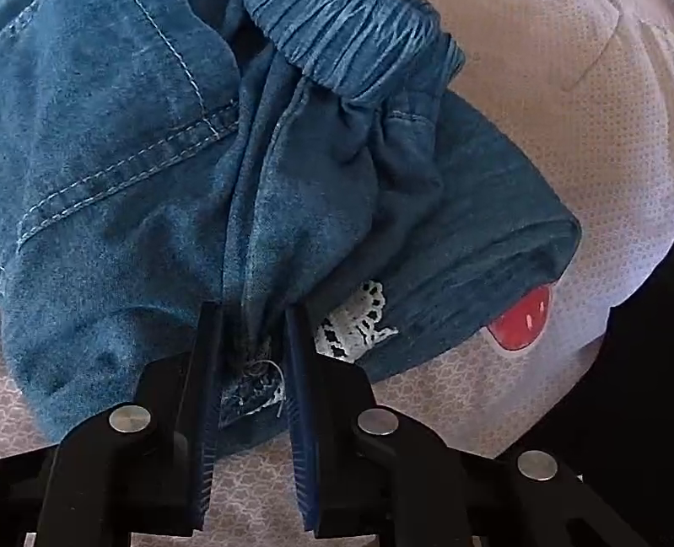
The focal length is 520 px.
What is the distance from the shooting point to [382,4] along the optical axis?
13.0 centimetres

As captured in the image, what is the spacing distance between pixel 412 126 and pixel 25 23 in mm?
135

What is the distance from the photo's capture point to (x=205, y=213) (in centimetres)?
12.2

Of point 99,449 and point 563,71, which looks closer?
point 99,449

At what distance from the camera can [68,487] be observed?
60 millimetres

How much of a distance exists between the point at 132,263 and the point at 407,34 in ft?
0.309

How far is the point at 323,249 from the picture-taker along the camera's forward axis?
0.128 metres

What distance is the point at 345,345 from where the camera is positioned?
0.143 m

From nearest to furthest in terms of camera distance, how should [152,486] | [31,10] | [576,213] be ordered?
1. [152,486]
2. [31,10]
3. [576,213]

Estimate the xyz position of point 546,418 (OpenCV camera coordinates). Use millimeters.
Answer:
(104, 73, 234)

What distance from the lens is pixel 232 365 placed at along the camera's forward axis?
0.392 feet

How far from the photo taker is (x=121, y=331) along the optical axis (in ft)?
0.369

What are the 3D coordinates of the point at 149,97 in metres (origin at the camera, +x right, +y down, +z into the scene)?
(-0.048, -0.045, 0.121)

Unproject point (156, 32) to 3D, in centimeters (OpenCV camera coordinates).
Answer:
(-4.9, -6.7, 12.6)

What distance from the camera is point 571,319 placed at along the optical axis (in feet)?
0.699

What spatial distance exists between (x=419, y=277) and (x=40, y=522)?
0.393 ft

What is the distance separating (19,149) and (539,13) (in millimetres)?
304

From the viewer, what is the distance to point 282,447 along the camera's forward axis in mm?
153

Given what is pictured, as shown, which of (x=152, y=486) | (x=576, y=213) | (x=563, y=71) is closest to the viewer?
(x=152, y=486)

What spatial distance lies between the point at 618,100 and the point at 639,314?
0.396ft

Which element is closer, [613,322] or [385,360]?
[385,360]

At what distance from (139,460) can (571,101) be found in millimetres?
264

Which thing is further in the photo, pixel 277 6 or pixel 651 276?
pixel 651 276
